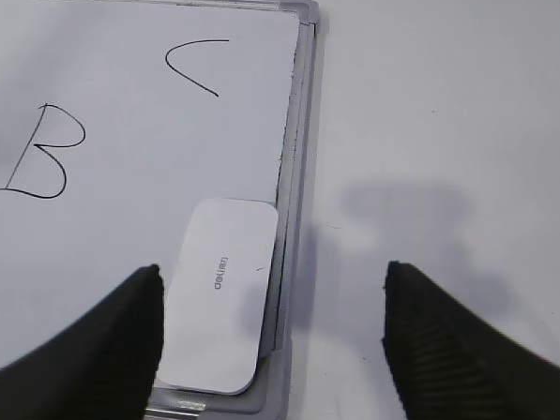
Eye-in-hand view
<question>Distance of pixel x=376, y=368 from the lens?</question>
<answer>304 mm</answer>
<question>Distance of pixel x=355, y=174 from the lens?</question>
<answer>392 mm</answer>
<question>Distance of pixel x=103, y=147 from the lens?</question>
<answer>404 mm</answer>
